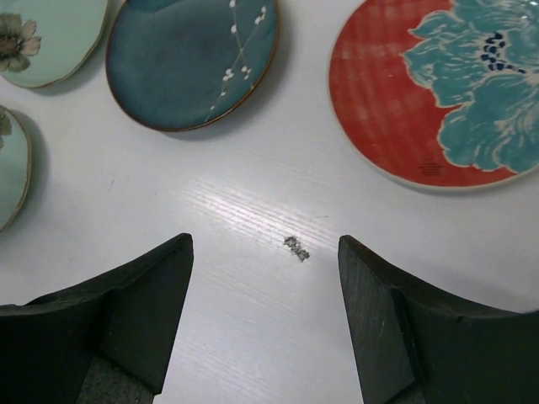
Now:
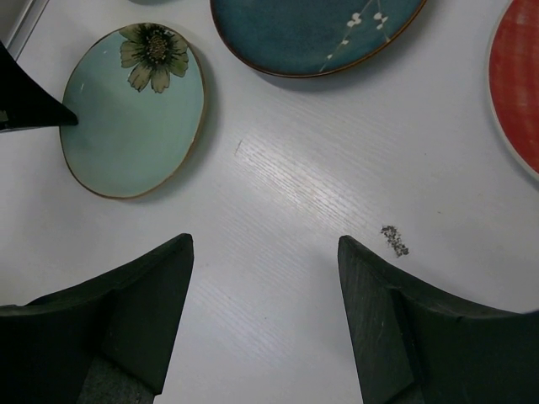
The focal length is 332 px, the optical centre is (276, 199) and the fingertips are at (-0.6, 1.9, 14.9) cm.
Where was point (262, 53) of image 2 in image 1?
[158, 115]
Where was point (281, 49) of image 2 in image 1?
[174, 108]
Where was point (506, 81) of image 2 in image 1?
[346, 102]
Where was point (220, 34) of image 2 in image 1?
[119, 105]
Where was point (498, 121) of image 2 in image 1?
[345, 134]
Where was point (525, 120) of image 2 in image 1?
[366, 129]
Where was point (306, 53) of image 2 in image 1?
[195, 108]
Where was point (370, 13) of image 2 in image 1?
[239, 67]
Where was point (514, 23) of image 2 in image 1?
[341, 58]
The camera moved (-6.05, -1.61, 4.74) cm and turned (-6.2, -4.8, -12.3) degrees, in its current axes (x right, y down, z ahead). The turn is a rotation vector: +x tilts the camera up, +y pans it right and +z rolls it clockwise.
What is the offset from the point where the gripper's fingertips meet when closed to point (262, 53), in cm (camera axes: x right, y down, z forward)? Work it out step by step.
In image 1: (158, 115)
Lens distortion: small
With the camera's turn undone = (158, 115) rotated by (6.2, 4.8, 12.3) degrees = (209, 57)
Disparity in x = 209 − 262 = -53 px
Pixels from centre = 209 − 276 = -67 px
Depth = (focal length × move right − pixels from centre × move ahead) / disparity = (332 × (-6.05) − (-67) × 4.74) / (-53) = (-2008.6 − (-317.58)) / (-53) = -1691.02 / (-53) = 31.9 cm
Right of the camera ≈ -1.4 cm
Down from the camera ≈ -14.2 cm
Offset = (right, down, depth) − fingertips = (-1.4, -14.2, 31.9) − (-0.6, 1.9, 14.9) = (-0.8, -16.1, 17.0) cm
Is that point where the fingertips would close? no
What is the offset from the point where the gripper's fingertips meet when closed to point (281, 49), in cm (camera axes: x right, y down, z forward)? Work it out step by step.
In image 1: (174, 108)
Lens distortion: small
With the camera's turn undone = (174, 108) rotated by (6.2, 4.8, 12.3) degrees = (226, 53)
Disparity in x = 226 − 281 = -55 px
Pixels from centre = 226 − 276 = -50 px
Depth = (focal length × move right − pixels from centre × move ahead) / disparity = (332 × (-6.05) − (-50) × 4.74) / (-55) = (-2008.6 − (-237)) / (-55) = -1771.6 / (-55) = 32.2 cm
Right of the camera ≈ 0.5 cm
Down from the camera ≈ -14.7 cm
Offset = (right, down, depth) − fingertips = (0.5, -14.7, 32.2) − (-0.6, 1.9, 14.9) = (1.1, -16.6, 17.3) cm
Is that point where the fingertips would close? no
